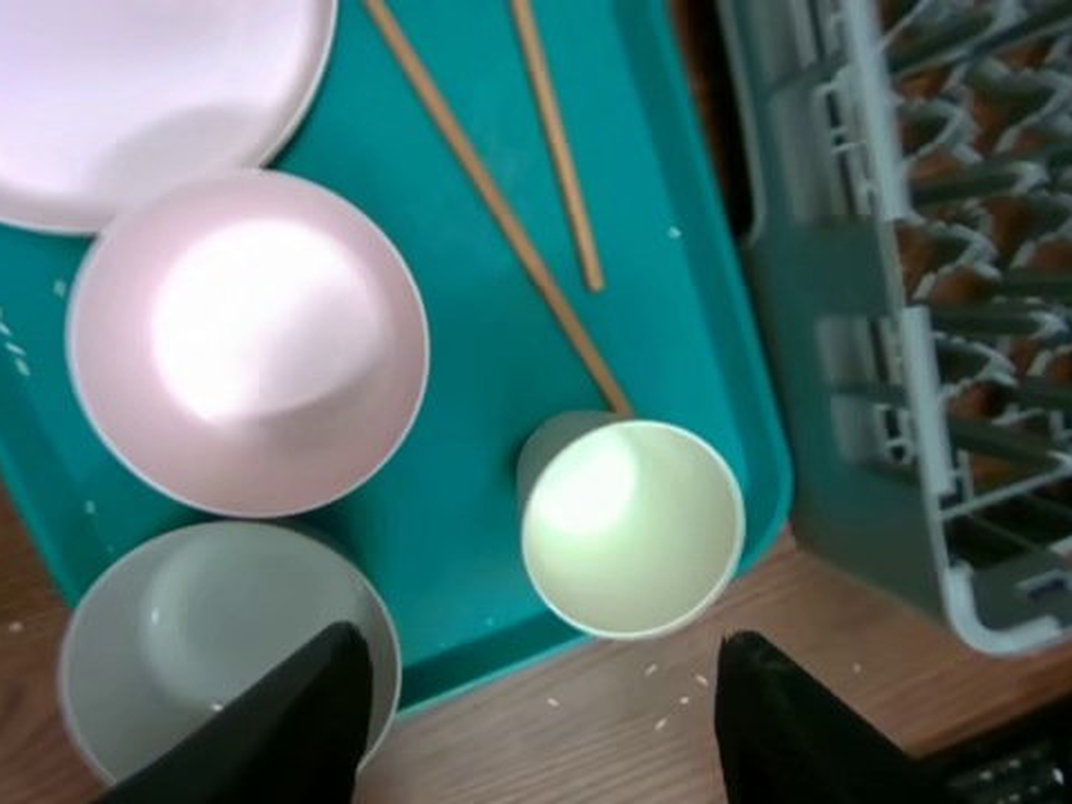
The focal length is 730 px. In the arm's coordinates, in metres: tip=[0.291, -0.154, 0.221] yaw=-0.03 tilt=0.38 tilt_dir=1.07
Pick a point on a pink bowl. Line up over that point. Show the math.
Pink bowl: pixel (249, 349)
Going straight down, the gripper lands at: (452, 419)
Error right in the image ~ -0.082 m
Error up in the image ~ 0.030 m
Image right, in the arm's axes = (cos(yaw), sin(yaw)) = (cos(-0.03), sin(-0.03)) = (1.000, -0.030)
Image up, in the arm's axes = (-sin(yaw), cos(yaw)) = (0.030, 1.000)
Move = error right * image right + error up * image up = -0.082 * (1.000, -0.030) + 0.030 * (0.030, 1.000) = (-0.081, 0.032) m
New position = tip + move = (0.291, -0.154) + (-0.081, 0.032) = (0.210, -0.122) m
Length of the move = sqrt((-0.081)**2 + 0.032**2) = 0.087 m
Lined up before the move (within 0.02 m)? 0.087 >= 0.02, so no
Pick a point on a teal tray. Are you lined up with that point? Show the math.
Teal tray: pixel (423, 528)
Going straight down, the gripper lands at: (452, 419)
Error right in the image ~ -0.014 m
Error up in the image ~ -0.048 m
Image right, in the arm's axes = (cos(yaw), sin(yaw)) = (cos(-0.03), sin(-0.03)) = (1.000, -0.030)
Image up, in the arm's axes = (-sin(yaw), cos(yaw)) = (0.030, 1.000)
Move = error right * image right + error up * image up = -0.014 * (1.000, -0.030) + (-0.048) * (0.030, 1.000) = (-0.015, -0.048) m
New position = tip + move = (0.291, -0.154) + (-0.015, -0.048) = (0.276, -0.202) m
Length of the move = sqrt((-0.015)**2 + (-0.048)**2) = 0.050 m
Lined up (within 0.02 m)? 0.050 >= 0.02, so no
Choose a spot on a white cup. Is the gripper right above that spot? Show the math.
White cup: pixel (630, 501)
Going straight down, the gripper lands at: (452, 419)
Error right in the image ~ 0.066 m
Error up in the image ~ -0.026 m
Image right, in the arm's axes = (cos(yaw), sin(yaw)) = (cos(-0.03), sin(-0.03)) = (1.000, -0.030)
Image up, in the arm's axes = (-sin(yaw), cos(yaw)) = (0.030, 1.000)
Move = error right * image right + error up * image up = 0.066 * (1.000, -0.030) + (-0.026) * (0.030, 1.000) = (0.065, -0.028) m
New position = tip + move = (0.291, -0.154) + (0.065, -0.028) = (0.356, -0.182) m
Length of the move = sqrt(0.065**2 + (-0.028)**2) = 0.071 m
Lined up (within 0.02 m)? 0.071 >= 0.02, so no
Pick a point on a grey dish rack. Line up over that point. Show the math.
Grey dish rack: pixel (999, 244)
Going straight down, the gripper lands at: (452, 419)
Error right in the image ~ 0.251 m
Error up in the image ~ 0.081 m
Image right, in the arm's axes = (cos(yaw), sin(yaw)) = (cos(-0.03), sin(-0.03)) = (1.000, -0.030)
Image up, in the arm's axes = (-sin(yaw), cos(yaw)) = (0.030, 1.000)
Move = error right * image right + error up * image up = 0.251 * (1.000, -0.030) + 0.081 * (0.030, 1.000) = (0.253, 0.073) m
New position = tip + move = (0.291, -0.154) + (0.253, 0.073) = (0.544, -0.081) m
Length of the move = sqrt(0.253**2 + 0.073**2) = 0.263 m
Lined up before the move (within 0.02 m)? 0.263 >= 0.02, so no
